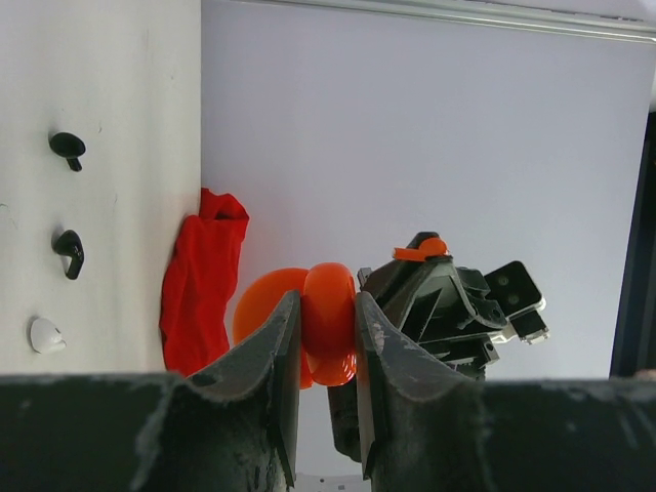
Prompt: point (133, 255) further than 0.77 meters from cam
(yes/no)
Response: no

Prompt: What distance is point (78, 39) from the camera at, in meters? A rough figure will do.
Response: roughly 0.26 meters

Prompt: how far apart point (351, 468) and point (217, 331)
Measure in meters. A rough figure will do.
Response: roughly 0.49 meters

Prompt: Please tell me the depth of point (411, 326) as seen from the camera. Measure in meters. A rough figure will do.
Response: roughly 0.25 meters

